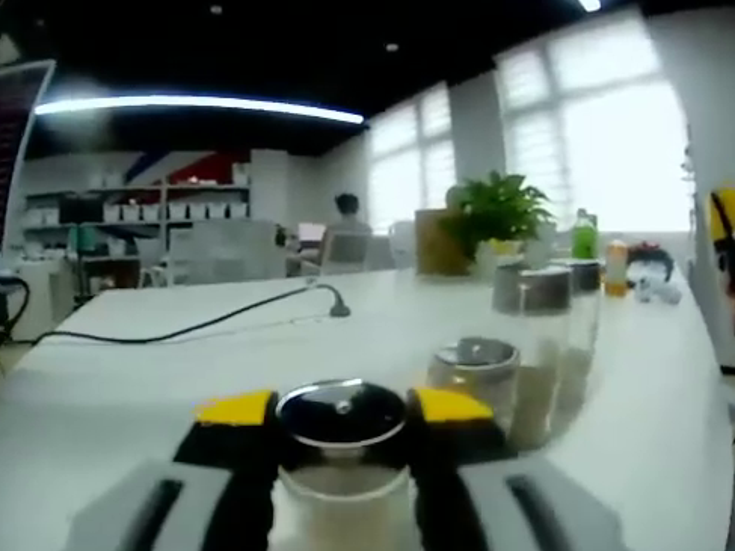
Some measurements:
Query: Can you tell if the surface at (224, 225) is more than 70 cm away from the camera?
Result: yes
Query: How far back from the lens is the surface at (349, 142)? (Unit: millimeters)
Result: 4968 mm
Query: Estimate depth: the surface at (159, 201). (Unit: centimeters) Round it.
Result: 411 cm
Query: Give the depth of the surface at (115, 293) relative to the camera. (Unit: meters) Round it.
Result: 0.73 m
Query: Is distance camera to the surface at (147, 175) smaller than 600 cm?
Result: yes
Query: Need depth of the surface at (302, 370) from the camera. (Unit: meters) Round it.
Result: 0.33 m
